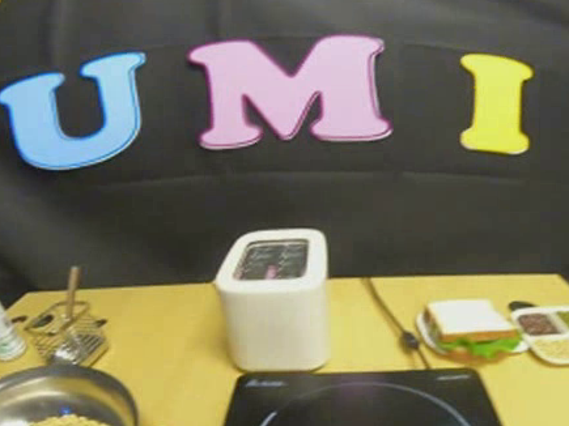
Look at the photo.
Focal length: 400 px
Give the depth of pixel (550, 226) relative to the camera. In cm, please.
about 83.0cm
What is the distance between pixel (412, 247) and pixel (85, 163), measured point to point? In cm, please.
about 79.1cm
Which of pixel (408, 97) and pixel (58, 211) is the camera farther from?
pixel (58, 211)
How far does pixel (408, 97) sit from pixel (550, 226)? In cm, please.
about 50.0cm
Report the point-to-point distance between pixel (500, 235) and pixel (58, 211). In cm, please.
about 107.4cm
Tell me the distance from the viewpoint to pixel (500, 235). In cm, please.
about 84.1cm
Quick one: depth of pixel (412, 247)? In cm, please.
about 86.0cm
